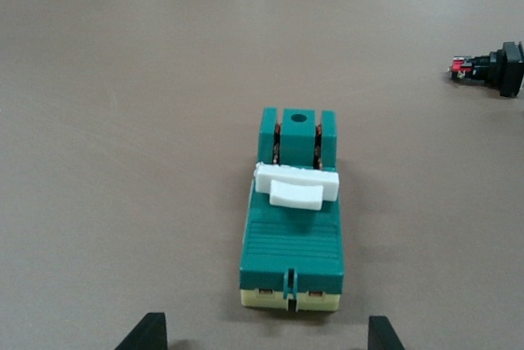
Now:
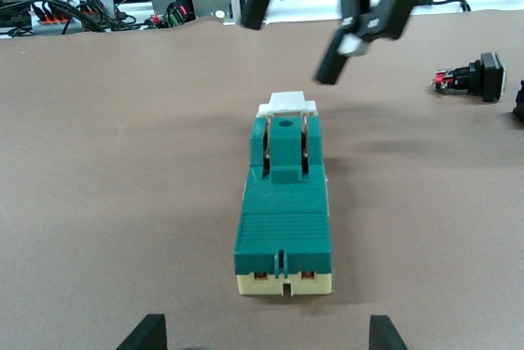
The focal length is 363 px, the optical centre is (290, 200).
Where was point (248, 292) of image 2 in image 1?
[251, 304]
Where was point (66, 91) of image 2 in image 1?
[53, 45]
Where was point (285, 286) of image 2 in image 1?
[291, 301]
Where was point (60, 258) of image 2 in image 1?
[48, 249]
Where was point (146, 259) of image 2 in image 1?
[142, 257]
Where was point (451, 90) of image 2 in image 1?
[468, 79]
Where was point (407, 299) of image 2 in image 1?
[416, 321]
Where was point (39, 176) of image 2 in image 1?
[24, 149]
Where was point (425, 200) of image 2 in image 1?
[437, 207]
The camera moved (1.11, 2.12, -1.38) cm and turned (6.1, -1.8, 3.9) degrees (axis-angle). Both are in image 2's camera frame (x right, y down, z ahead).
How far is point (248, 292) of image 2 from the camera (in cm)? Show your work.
Same point in image 1: (251, 304)
Lens distortion: small
With the camera's turn undone = (251, 304) rotated by (-6.1, 1.8, -3.9) degrees = (270, 349)
Disparity in y = 349 − 292 = 57 px
Pixels from centre = 349 − 200 = 149 px
Depth = (focal length × move down − pixels from centre × move ahead) / disparity = (363 × 2.12 − 149 × (-1.38)) / 57 = (769.56 − (-205.62)) / 57 = 975.18 / 57 = 17.1 cm
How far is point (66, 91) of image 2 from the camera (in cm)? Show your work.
Same point in image 1: (53, 45)
Lens distortion: small
With the camera's turn undone = (53, 45) rotated by (-6.1, 1.8, -3.9) degrees = (69, 106)
Disparity in y = 106 − 91 = 15 px
Pixels from centre = 106 − 200 = -94 px
Depth = (focal length × move down − pixels from centre × move ahead) / disparity = (363 × 2.12 − (-94) × (-1.38)) / 15 = (769.56 − 129.72) / 15 = 639.84 / 15 = 42.7 cm
